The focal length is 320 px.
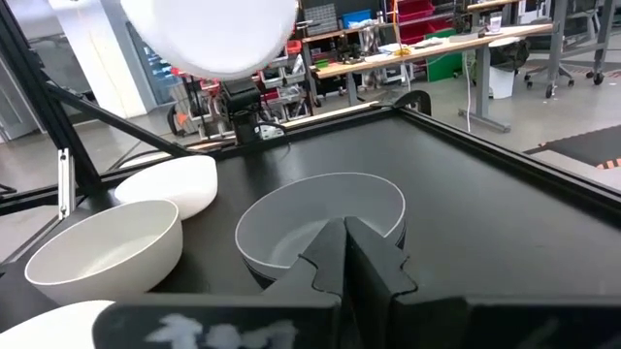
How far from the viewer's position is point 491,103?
3223mm

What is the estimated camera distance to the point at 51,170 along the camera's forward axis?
3.227 meters

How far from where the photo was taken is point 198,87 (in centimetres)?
219.6

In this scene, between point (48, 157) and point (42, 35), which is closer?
point (48, 157)

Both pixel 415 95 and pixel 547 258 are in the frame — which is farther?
pixel 415 95

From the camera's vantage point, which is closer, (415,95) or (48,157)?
(415,95)

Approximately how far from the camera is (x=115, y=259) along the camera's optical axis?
16.35 inches

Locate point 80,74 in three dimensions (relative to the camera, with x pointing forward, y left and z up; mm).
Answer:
(4720, 3514, 1542)

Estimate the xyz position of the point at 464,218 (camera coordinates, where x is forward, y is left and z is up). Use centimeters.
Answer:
(36.0, -17.4, -4.9)

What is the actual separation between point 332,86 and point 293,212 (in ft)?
11.774

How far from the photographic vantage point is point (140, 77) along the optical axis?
484.9 cm

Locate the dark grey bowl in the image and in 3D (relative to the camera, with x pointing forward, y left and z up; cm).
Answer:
(291,215), at (35.3, 2.3, -4.4)

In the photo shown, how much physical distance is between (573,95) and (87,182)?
3.820 meters

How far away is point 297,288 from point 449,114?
343.7 cm

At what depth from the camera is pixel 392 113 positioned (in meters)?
0.765

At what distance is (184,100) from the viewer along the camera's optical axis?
2.405 m

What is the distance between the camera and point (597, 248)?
0.932 ft

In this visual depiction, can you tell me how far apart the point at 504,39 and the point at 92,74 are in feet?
17.098
